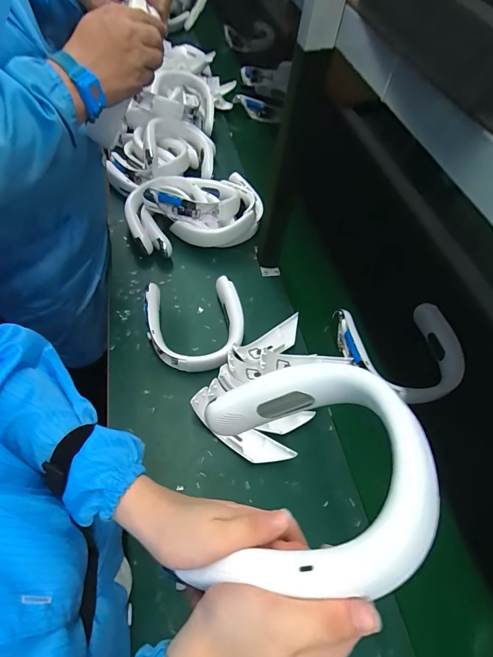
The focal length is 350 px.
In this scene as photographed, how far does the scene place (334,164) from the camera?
4.294 ft

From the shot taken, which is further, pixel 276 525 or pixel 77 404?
pixel 77 404

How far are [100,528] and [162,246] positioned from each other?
0.611 m

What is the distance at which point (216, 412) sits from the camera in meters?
0.367

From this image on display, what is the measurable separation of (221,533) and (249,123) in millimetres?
1374

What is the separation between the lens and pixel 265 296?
77.5 centimetres

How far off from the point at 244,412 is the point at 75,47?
48.2 centimetres

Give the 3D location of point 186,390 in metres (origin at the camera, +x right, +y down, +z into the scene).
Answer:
(-0.115, 0.116, 0.609)

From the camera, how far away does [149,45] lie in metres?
0.453

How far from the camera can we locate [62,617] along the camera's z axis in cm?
21.3

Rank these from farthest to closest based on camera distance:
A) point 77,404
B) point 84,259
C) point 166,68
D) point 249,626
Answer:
point 166,68 → point 84,259 → point 77,404 → point 249,626

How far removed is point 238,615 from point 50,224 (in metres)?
0.579

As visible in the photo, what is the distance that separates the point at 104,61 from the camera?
422 millimetres

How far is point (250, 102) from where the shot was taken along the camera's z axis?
1.249 meters

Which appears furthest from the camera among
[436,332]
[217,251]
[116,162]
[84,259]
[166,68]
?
[166,68]

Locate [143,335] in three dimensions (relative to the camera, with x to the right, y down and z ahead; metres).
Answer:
(-0.217, 0.018, 0.681)

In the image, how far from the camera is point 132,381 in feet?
2.018

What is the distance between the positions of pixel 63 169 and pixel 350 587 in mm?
535

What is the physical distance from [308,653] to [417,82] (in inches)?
18.00

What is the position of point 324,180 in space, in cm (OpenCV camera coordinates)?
(26.3, -52.9, 138.1)

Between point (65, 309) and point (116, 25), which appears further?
point (65, 309)

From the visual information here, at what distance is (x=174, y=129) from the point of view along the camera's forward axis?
3.385 ft

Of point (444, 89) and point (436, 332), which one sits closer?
point (444, 89)
